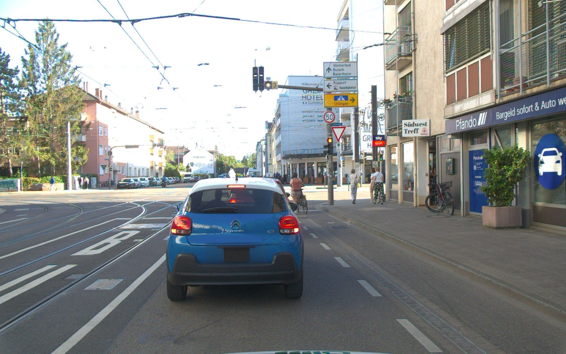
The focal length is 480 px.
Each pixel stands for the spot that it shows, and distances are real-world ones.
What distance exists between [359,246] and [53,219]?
12.4 metres

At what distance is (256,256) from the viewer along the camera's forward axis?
548 centimetres

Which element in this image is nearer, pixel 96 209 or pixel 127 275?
pixel 127 275

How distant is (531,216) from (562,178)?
143 cm

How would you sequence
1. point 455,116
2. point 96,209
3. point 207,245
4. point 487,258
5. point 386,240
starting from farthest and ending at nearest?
point 96,209 → point 455,116 → point 386,240 → point 487,258 → point 207,245

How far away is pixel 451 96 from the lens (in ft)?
47.3

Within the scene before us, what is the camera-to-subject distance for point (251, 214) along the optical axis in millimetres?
5643

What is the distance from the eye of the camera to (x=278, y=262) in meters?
5.56

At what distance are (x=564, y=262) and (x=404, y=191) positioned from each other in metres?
13.9

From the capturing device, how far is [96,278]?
23.6ft

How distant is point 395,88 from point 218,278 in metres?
18.0

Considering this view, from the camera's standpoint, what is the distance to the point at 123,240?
1115 cm

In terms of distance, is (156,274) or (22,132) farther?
(22,132)

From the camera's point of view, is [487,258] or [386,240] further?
[386,240]

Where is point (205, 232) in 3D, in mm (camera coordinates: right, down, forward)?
(-962, 650, 5537)

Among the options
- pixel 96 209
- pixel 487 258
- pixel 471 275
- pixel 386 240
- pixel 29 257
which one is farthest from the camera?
pixel 96 209

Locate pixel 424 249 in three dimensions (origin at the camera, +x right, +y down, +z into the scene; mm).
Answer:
(2660, 1391, 9229)

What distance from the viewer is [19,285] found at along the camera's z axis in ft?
22.1

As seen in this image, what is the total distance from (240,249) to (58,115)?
57.8 meters

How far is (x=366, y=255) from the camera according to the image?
31.2 feet

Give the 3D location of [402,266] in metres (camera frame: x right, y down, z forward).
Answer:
(1.95, 1.50, 8.06)

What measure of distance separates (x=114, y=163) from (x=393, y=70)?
62.6 m

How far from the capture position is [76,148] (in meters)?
61.1
